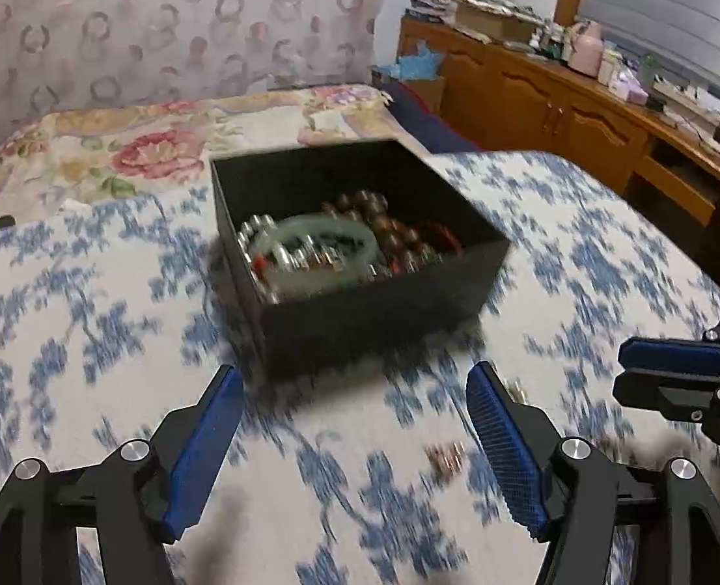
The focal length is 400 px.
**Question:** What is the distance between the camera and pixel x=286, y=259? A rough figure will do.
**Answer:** 226 mm

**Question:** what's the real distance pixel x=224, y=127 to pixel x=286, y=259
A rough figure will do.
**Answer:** 982 mm

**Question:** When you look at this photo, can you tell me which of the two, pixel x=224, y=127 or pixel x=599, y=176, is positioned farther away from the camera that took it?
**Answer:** Pixel x=599, y=176

